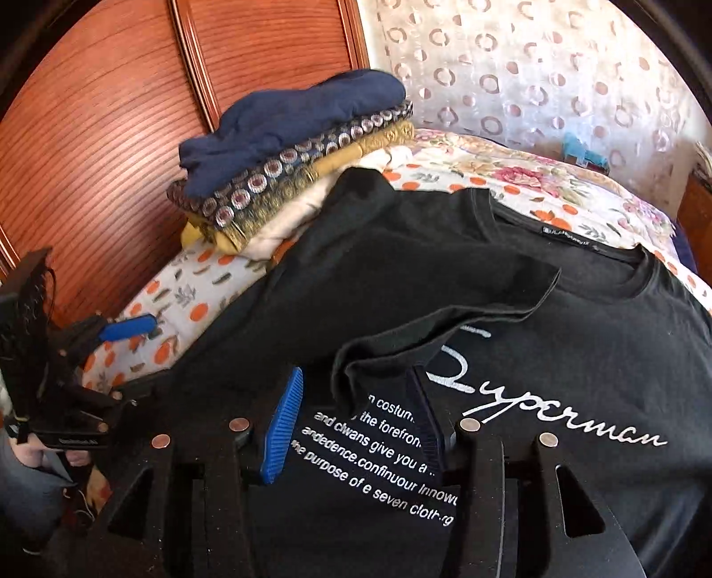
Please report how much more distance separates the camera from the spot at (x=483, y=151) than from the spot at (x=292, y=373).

0.817 m

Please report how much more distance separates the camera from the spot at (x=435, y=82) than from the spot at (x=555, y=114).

0.318 m

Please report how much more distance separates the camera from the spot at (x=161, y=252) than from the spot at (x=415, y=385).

0.557 m

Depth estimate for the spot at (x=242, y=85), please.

0.576 m

